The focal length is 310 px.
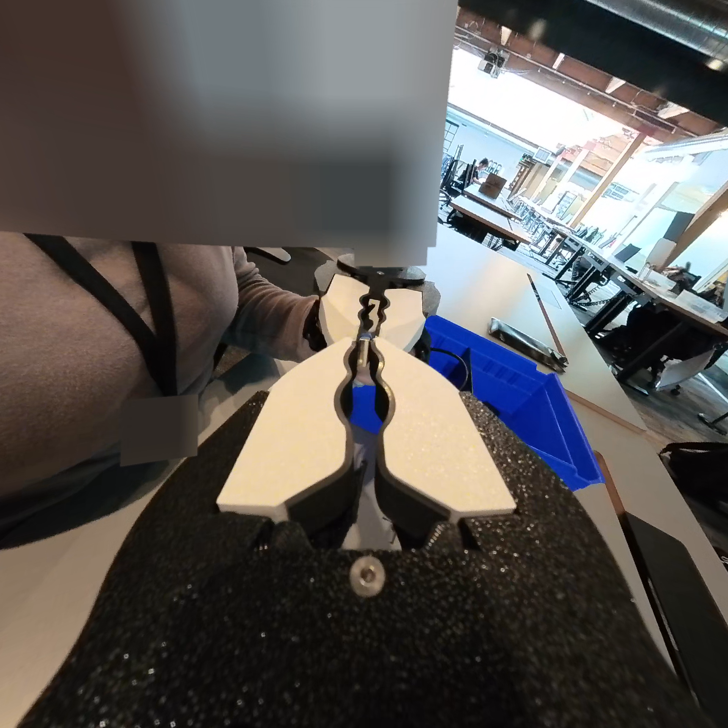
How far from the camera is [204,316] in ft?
0.931

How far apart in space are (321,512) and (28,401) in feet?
0.677

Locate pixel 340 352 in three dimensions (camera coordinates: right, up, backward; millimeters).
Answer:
(-9, 4, -114)

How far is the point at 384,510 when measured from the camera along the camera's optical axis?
0.077 metres

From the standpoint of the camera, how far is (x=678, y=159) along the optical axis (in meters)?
4.879

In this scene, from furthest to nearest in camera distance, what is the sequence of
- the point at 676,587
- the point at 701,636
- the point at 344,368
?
the point at 676,587, the point at 701,636, the point at 344,368

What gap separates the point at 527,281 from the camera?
139.1cm

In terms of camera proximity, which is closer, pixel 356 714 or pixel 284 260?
pixel 356 714

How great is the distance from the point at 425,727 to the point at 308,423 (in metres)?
0.059

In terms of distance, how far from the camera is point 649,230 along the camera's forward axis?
474.5 centimetres

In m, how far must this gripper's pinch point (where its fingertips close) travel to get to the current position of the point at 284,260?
0.569

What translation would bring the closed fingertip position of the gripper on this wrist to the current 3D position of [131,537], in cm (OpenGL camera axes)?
(-4.5, -4.2, 8.6)

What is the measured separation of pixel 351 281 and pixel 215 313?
0.158m

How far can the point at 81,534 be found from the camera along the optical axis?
0.224 m

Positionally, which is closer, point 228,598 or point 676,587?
point 228,598

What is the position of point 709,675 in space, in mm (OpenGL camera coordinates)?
(361, -326, -320)

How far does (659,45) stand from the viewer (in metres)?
3.353

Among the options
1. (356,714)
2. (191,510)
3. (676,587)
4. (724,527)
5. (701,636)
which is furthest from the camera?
(724,527)

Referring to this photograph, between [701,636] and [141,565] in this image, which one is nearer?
[141,565]

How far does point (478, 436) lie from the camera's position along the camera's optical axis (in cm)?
8.1

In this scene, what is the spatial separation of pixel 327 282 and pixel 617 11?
5170 mm

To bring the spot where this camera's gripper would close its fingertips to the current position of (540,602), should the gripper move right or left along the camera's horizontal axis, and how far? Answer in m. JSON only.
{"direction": "right", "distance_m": 0.027}

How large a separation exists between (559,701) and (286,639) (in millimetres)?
36

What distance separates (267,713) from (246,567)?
0.058 feet

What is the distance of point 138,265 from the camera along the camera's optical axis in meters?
0.224

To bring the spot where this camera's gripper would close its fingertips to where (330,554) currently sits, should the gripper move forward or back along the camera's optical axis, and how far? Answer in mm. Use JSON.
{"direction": "back", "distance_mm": 91}

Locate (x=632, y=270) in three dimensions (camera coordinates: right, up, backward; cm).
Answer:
(309.9, 107.8, -352.4)
